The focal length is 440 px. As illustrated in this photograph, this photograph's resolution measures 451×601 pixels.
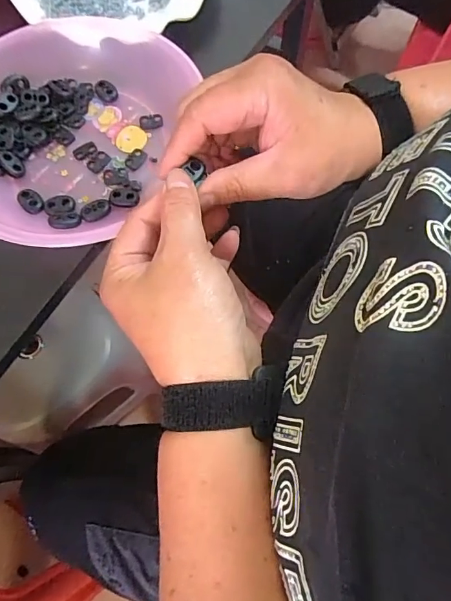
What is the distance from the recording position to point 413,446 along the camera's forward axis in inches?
5.25

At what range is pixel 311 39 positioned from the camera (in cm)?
118.7

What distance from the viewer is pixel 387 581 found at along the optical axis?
124 mm

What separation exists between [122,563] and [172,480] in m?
0.284

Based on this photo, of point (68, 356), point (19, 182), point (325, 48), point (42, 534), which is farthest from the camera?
point (325, 48)

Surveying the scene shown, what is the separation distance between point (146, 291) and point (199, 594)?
13.5cm

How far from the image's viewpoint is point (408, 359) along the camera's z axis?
0.484ft

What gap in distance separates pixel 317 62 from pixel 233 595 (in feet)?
4.398

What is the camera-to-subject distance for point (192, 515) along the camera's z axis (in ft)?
0.630

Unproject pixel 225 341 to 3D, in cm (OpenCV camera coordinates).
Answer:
(0.0, 2.0, 21.0)

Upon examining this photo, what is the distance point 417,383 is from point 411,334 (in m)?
0.017

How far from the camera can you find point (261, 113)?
0.230 m

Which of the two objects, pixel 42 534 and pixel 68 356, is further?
pixel 68 356

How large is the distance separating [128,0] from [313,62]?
99.4 centimetres

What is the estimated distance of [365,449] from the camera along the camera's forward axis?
0.143 m

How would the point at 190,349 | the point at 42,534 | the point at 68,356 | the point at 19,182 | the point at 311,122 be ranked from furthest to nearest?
the point at 68,356, the point at 42,534, the point at 19,182, the point at 311,122, the point at 190,349

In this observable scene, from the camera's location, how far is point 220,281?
0.703 ft

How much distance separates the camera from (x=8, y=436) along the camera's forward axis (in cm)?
70.5

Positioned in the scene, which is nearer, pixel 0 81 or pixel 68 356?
pixel 0 81

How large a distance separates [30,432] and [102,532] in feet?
1.133

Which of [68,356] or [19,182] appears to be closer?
[19,182]

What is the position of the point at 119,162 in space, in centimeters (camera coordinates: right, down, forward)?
(-8.2, -10.6, 34.1)

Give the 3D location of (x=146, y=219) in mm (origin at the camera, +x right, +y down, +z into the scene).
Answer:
(-44, -46, 249)
